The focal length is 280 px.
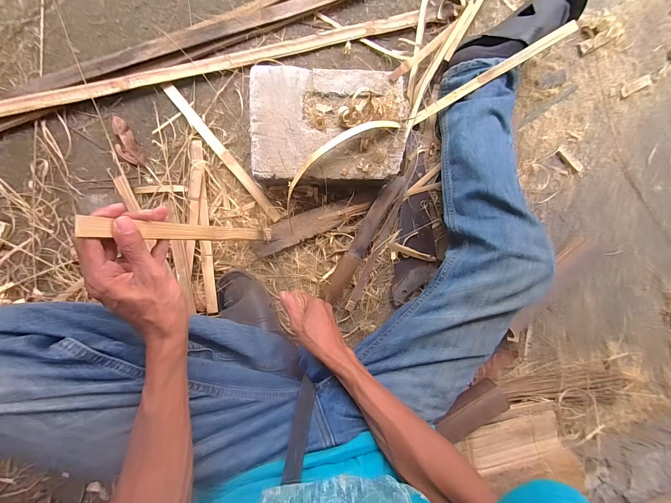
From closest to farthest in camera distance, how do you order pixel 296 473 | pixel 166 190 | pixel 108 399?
pixel 108 399
pixel 296 473
pixel 166 190

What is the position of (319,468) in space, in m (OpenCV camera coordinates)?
(-0.020, 0.268, 0.352)

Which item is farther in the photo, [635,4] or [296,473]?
[635,4]

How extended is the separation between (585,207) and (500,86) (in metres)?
0.382

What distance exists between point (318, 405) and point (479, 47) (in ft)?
2.354

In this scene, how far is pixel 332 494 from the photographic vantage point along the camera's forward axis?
0.270 m

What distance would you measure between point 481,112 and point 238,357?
0.618m

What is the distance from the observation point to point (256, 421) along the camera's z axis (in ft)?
1.240

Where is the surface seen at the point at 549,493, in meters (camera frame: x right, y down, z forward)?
(0.174, 0.197, 0.232)

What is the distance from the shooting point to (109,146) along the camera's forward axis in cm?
54.6

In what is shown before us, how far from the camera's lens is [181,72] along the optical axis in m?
0.552

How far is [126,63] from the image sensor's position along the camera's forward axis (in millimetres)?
536

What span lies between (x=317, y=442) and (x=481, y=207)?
1.459 ft

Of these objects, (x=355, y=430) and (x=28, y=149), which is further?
(x=28, y=149)

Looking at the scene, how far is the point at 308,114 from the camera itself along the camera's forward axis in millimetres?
518

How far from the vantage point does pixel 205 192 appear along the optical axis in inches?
22.68

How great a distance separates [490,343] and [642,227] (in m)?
0.634

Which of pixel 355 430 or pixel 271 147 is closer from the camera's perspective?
pixel 355 430

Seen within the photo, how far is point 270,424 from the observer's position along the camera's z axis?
14.91 inches

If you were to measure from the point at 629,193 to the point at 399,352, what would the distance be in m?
0.734

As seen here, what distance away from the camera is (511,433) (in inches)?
25.05

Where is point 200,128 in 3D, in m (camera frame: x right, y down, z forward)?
(-0.270, -0.245, 0.568)

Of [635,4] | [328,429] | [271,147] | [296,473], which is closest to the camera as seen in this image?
[296,473]
